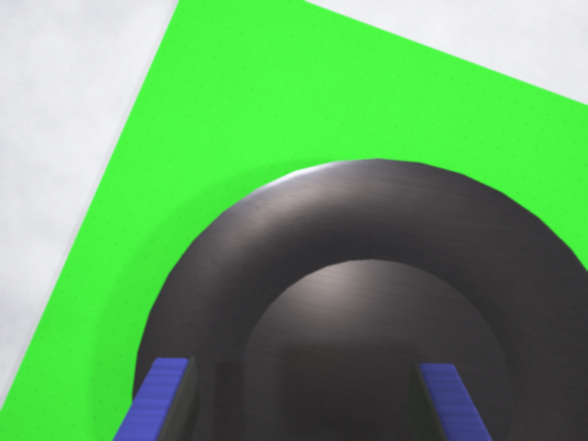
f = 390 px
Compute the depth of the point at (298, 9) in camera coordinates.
23.6 cm
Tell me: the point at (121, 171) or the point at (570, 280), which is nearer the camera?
The point at (570, 280)
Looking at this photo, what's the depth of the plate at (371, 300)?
22.0 cm
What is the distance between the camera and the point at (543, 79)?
22.8 cm
